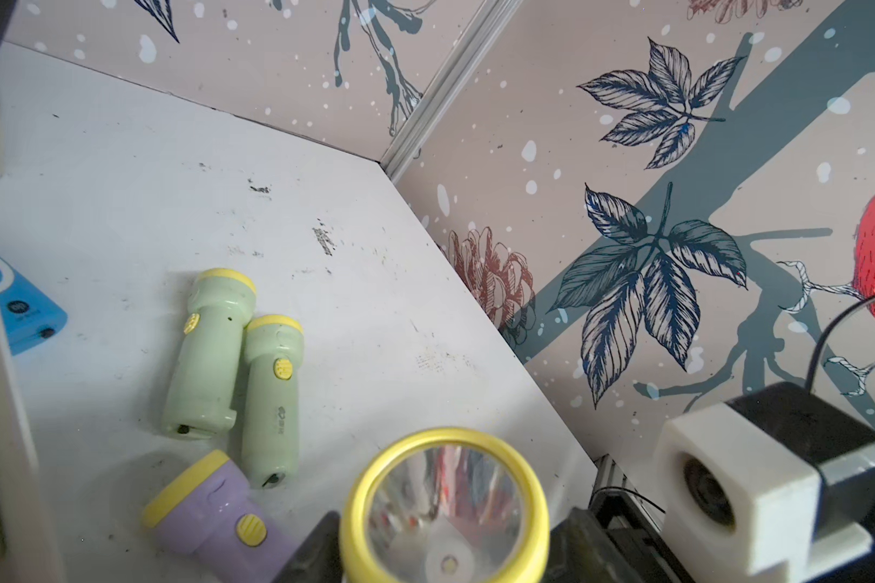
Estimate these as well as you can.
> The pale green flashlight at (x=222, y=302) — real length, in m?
0.122 meters
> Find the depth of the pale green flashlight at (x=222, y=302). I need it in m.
0.277 meters
